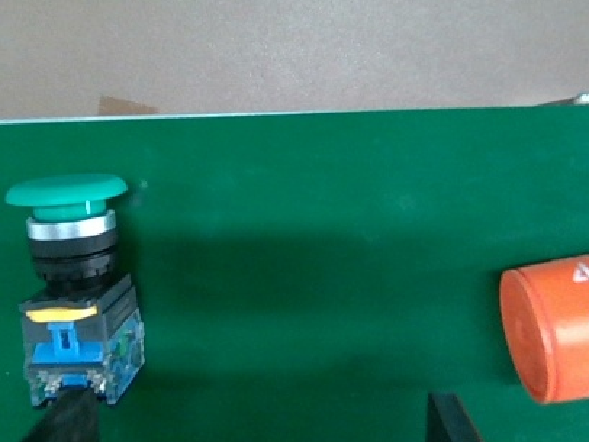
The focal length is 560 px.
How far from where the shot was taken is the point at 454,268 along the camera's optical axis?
0.688 feet

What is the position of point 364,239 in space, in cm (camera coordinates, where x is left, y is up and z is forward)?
(-2.6, -0.7, 20.9)

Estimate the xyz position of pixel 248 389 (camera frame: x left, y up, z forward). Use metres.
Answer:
(0.017, -0.064, 0.217)

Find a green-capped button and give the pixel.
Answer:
(73, 287)

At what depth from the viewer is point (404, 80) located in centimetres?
27.1

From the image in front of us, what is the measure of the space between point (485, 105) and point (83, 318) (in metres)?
0.20

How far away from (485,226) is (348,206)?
0.05 metres

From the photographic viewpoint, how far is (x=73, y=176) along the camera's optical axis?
0.21 meters

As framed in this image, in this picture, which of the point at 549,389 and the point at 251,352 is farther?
the point at 251,352

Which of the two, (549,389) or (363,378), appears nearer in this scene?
(549,389)

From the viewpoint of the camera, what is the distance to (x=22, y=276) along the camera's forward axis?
215 mm

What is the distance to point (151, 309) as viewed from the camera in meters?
0.21

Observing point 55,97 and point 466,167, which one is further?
point 55,97

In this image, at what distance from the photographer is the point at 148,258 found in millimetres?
213

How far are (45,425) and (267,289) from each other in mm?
97

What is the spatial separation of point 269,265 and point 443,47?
142 millimetres

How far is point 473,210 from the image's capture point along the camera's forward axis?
20.7 centimetres

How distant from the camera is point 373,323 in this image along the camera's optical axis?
21.3cm
